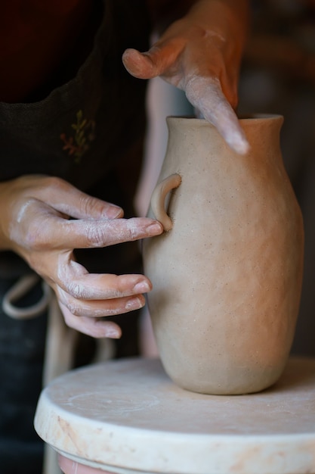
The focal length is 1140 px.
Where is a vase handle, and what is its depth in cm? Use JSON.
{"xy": [162, 199], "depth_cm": 84.3}
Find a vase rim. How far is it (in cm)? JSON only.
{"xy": [242, 117], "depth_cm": 88.1}
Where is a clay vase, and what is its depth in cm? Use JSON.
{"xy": [224, 259], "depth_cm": 83.2}
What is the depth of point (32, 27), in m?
0.901
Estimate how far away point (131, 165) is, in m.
1.109
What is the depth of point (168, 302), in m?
0.854
